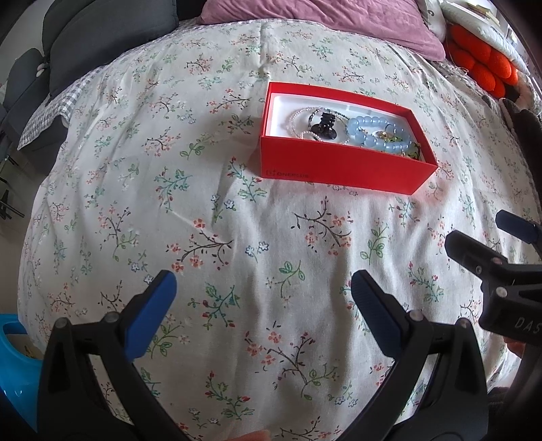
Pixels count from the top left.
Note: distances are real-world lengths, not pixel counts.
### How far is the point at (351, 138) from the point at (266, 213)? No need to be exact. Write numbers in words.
One hundred fourteen millimetres.

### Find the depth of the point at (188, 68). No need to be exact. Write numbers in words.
Three hundred two millimetres.

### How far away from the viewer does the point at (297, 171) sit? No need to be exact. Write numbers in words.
One hundred ninety millimetres.

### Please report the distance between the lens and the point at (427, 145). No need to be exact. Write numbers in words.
One hundred sixty-one millimetres.

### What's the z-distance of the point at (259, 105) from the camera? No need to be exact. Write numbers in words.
Two hundred forty-four millimetres.

